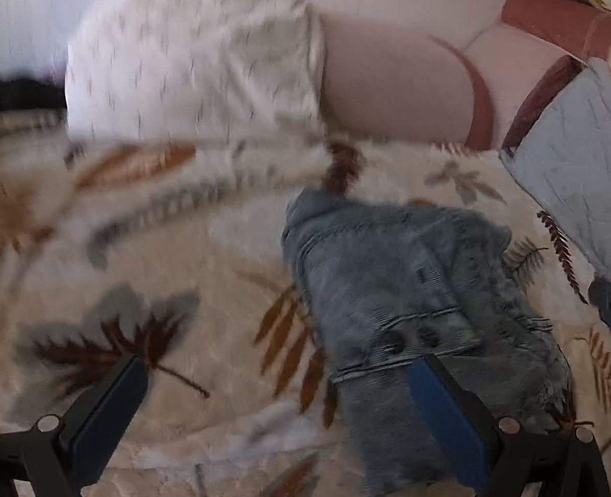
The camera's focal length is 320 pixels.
**What's the depth to the folded blue denim pants at <414, 302>? (Use 'skip' if it's out of view.)**
roughly 183 mm

**Point to the leaf-patterned bedspread. (Use 'skip' if it's out of view.)**
<158, 302>

